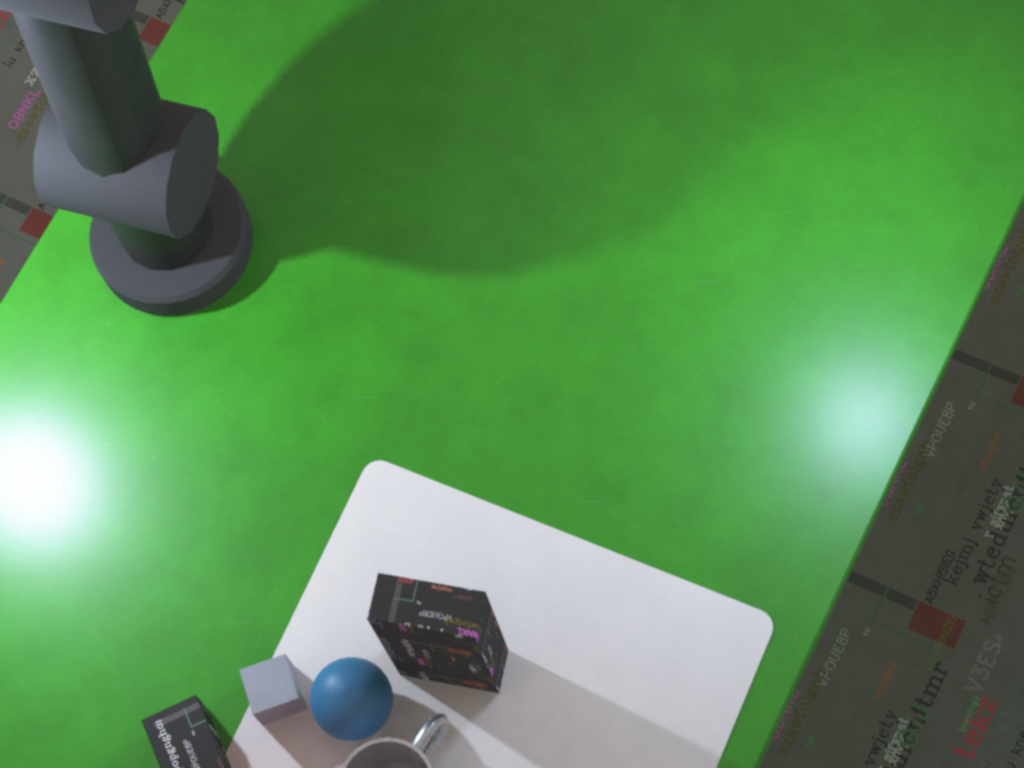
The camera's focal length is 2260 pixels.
d(the mug at (402,749), the surface at (13,45)) (meters) = 1.6
range to the ball at (351,699) (meters) = 1.8
the mug at (402,749) distance to camera (meters) = 1.8
